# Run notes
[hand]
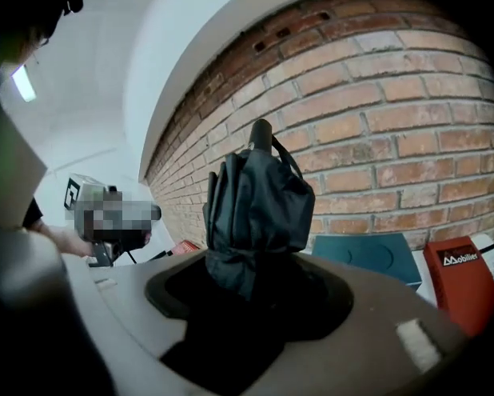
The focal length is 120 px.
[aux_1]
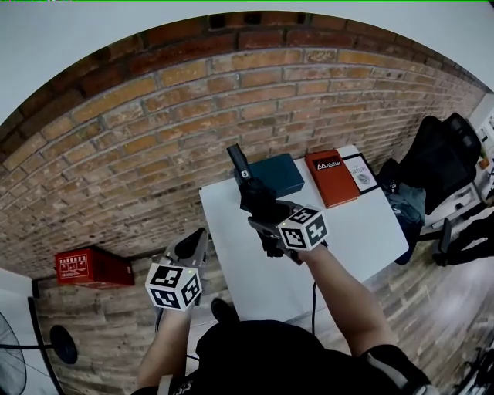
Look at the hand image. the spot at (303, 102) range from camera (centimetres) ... 21.4
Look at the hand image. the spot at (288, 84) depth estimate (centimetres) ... 21.3
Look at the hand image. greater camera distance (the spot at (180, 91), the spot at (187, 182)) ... spot at (187, 182)
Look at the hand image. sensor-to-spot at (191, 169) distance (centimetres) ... 59.9
